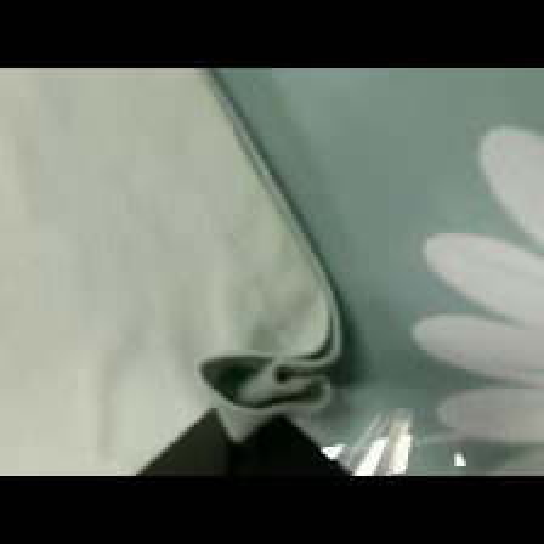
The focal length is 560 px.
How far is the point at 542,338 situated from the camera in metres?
0.132

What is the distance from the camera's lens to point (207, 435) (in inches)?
6.13

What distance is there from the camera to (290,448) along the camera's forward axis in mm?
147

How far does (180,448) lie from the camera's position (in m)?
0.147
